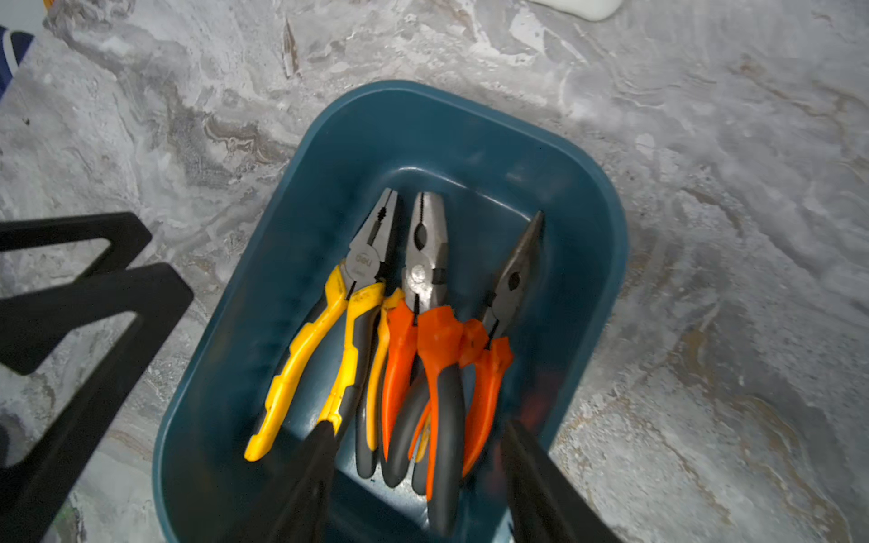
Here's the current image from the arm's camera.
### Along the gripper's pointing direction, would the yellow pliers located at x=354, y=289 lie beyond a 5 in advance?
No

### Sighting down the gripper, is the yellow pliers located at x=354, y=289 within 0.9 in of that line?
No

